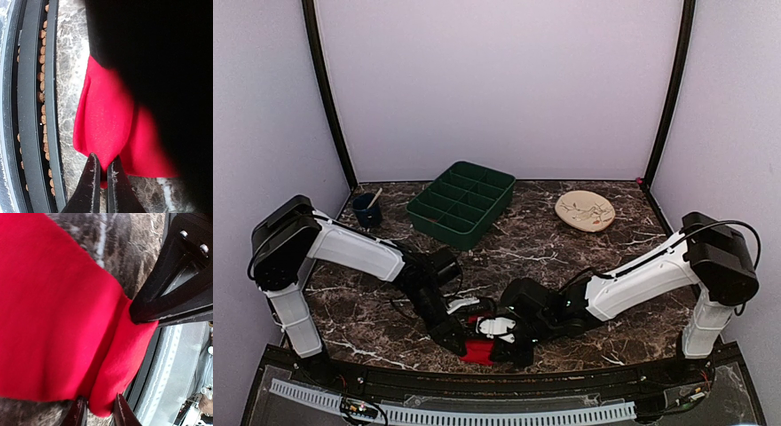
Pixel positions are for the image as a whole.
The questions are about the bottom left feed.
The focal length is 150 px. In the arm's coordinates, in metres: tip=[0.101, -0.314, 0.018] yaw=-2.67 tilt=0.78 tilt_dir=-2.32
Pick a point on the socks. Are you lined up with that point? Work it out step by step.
Socks: at (33, 310)
Spot straight below the gripper: (99, 399)
Error right in the image ≈ -0.031 m
Error up in the image ≈ 0.060 m
Image right, in the arm's axes = (cos(yaw), sin(yaw)) = (cos(-2.67), sin(-2.67)) = (-0.891, -0.454)
Image up, in the arm's axes = (-sin(yaw), cos(yaw)) = (0.454, -0.891)
Move = error right × image right + error up × image up = -0.031 × (-0.891, -0.454) + 0.060 × (0.454, -0.891) = (0.055, -0.039) m
New position = tip + move = (0.101, -0.314) + (0.055, -0.039) = (0.156, -0.353) m
Length of the move = √(0.055² + (-0.039)²) = 0.067 m
Lined up (within 0.02 m)? 0.067 ≥ 0.02, so no
